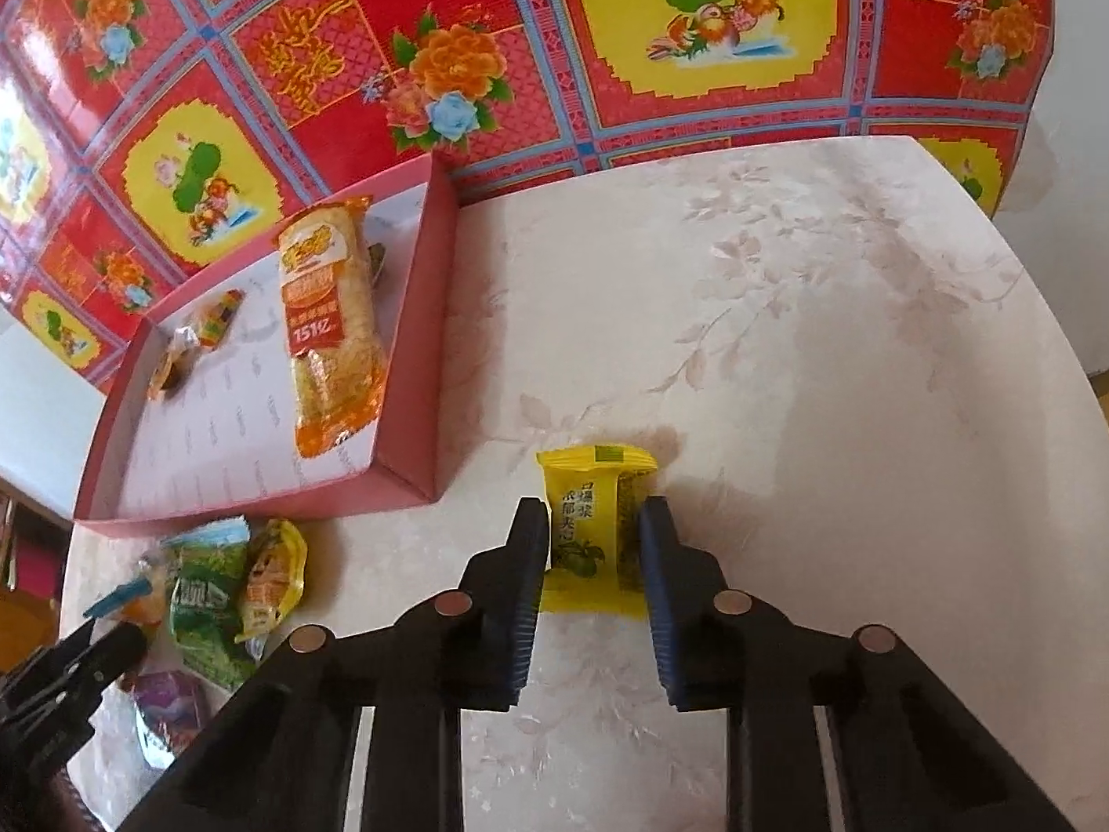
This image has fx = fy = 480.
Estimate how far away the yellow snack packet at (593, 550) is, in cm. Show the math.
Real size ≈ 4.5 cm
Endpoints: (591, 612), (597, 444)
Apparent size = √((597 - 591)² + (612 - 444)²) = 168 px
Distance from the camera = focal length × real size / apparent size = 480 × 4.5 / 168 = 12.9 cm
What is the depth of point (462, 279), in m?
0.20
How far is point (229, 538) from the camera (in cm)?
12.6
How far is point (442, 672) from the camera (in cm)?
6.2
